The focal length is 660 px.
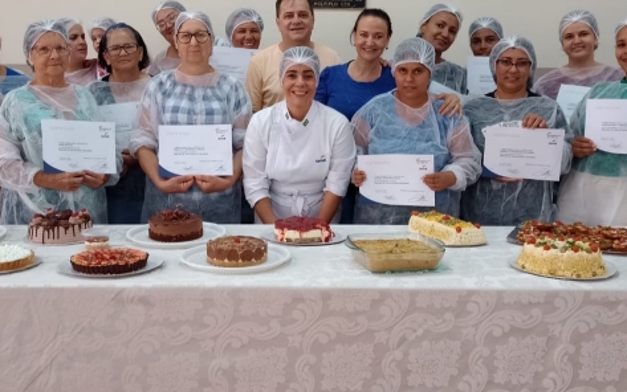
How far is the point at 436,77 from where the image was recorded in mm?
4637

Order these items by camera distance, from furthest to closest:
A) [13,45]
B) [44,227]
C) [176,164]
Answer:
[13,45]
[176,164]
[44,227]

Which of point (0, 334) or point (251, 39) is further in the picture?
point (251, 39)

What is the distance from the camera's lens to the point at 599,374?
2385 mm

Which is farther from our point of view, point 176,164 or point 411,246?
point 176,164

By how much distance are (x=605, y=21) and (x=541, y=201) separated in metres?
2.87

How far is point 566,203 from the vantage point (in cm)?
365

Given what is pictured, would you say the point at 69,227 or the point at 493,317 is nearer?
the point at 493,317

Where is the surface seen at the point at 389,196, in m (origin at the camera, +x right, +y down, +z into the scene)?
(0.38, 0.00, 3.35)

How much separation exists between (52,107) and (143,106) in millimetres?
494

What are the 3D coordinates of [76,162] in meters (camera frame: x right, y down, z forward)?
(-1.15, -0.16, 3.18)

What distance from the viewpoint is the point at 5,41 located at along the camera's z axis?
5.65 meters

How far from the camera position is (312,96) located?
3.46 meters

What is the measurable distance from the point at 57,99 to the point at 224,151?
87cm

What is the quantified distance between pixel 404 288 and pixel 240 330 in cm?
59

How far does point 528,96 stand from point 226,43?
2.30 m

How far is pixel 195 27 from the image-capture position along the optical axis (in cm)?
351

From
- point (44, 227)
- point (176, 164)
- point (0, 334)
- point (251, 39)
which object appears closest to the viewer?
point (0, 334)

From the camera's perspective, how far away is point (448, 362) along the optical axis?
2.36 metres

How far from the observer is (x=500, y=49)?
3.66 metres

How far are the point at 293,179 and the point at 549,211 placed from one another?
1.43m

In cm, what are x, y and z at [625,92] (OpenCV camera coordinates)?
(164, -55, 350)

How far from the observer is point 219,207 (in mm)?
3545
